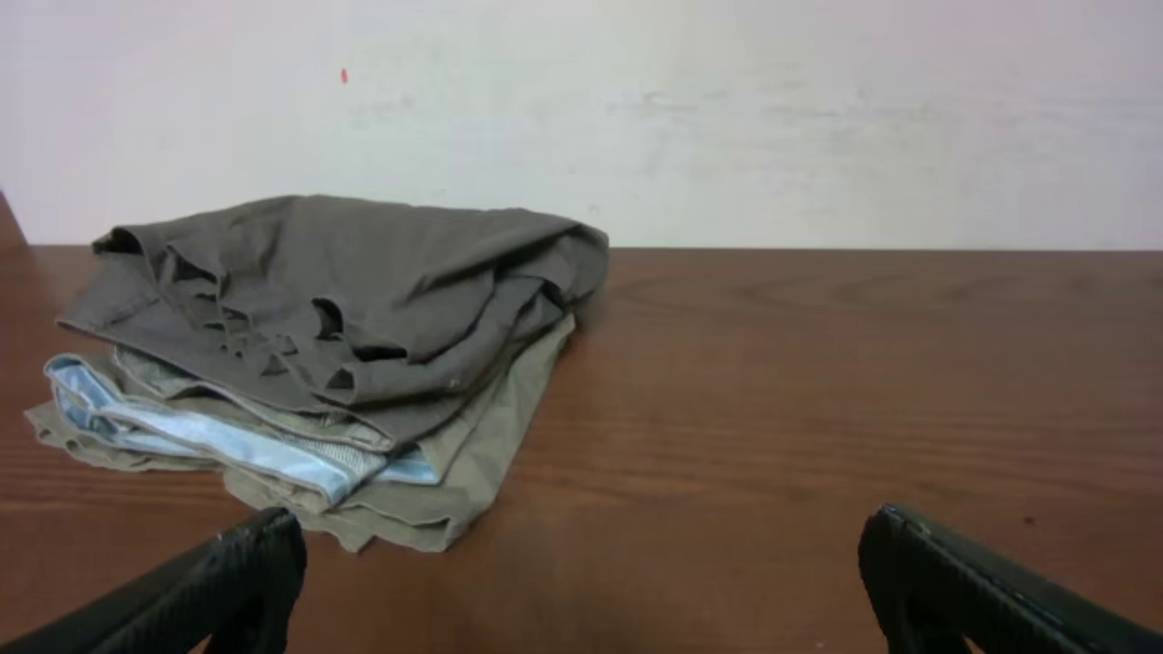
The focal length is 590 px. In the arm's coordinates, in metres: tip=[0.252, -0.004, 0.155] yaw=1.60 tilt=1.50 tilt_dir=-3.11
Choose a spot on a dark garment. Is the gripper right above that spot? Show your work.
Dark garment: at (340, 306)
Spot straight below the gripper: below the image
Offset right in the image: about -0.119 m
Offset up in the image: about 0.194 m
Image right, in the arm's axes = (cos(yaw), sin(yaw)) = (cos(1.60), sin(1.60)) = (-0.029, 1.000)
Image up, in the arm's axes = (-sin(yaw), cos(yaw)) = (-1.000, -0.029)
Move = offset right * image right + offset up * image up = -0.119 * (-0.029, 1.000) + 0.194 * (-1.000, -0.029) = (-0.191, -0.125) m
Goal = tip + move = (0.252, -0.004) + (-0.191, -0.125) = (0.061, -0.129) m
Distance to move = sqrt((-0.191)^2 + (-0.125)^2) = 0.228 m
Lined up (within 0.02 m)? 0.228 >= 0.02, so no
